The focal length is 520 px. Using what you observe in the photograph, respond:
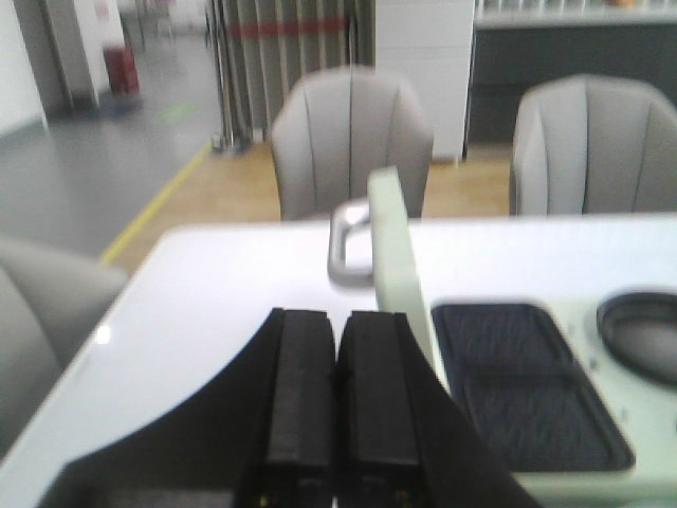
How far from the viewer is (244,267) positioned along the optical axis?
843 millimetres

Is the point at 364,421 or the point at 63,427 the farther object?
the point at 63,427

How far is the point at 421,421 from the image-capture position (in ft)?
0.258

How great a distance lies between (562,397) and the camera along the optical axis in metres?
0.500

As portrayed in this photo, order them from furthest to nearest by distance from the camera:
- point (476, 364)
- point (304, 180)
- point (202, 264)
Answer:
point (304, 180), point (202, 264), point (476, 364)

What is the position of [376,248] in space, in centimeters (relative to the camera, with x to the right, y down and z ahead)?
(2.8, 1.4, 39.6)

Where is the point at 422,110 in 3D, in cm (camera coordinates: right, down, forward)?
(24.8, -35.7, 154.8)

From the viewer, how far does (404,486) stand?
0.233 ft

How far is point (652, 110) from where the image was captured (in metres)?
1.322

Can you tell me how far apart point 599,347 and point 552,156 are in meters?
0.910

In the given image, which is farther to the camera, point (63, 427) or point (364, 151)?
point (364, 151)

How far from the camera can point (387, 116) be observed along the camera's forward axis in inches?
62.54

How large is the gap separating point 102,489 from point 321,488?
2.8 cm

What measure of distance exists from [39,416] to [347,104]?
126.7 centimetres

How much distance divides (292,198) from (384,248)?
1.243m

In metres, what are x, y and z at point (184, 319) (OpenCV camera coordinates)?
(-0.215, 0.123, 0.722)

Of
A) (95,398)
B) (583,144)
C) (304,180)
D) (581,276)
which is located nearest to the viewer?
(95,398)

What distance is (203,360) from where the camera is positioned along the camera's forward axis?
2.121 ft

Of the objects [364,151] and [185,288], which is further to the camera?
[364,151]

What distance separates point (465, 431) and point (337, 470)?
0.020m

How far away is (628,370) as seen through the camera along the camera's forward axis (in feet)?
1.705

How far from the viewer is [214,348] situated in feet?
2.179

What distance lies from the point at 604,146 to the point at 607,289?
754mm
